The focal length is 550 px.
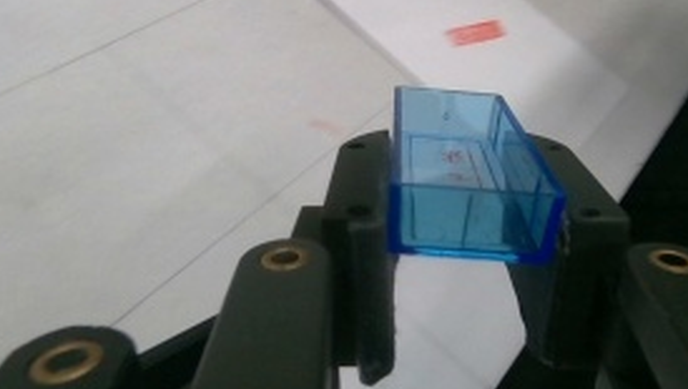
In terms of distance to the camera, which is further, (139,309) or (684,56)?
(684,56)

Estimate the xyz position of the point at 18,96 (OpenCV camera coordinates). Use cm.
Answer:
(-11.5, -3.4, 21.2)

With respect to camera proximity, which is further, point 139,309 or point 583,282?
point 139,309

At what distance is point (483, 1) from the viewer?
0.301 m

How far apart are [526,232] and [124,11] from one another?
0.695 feet

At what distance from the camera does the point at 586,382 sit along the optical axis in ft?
0.724

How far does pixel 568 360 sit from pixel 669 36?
32.0 cm

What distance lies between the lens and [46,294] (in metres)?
0.177

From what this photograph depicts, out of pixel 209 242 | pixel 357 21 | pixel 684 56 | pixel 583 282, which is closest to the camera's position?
pixel 583 282

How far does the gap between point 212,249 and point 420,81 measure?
127 mm

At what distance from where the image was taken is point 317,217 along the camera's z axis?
3.74 inches

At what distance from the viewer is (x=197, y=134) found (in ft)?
0.719

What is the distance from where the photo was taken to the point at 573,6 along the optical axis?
12.59 inches

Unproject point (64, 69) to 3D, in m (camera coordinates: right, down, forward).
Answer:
(-0.104, -0.047, 0.222)

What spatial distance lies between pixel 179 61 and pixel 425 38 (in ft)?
0.382

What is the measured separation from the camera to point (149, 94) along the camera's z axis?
0.224 meters

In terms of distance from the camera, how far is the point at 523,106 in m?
0.266

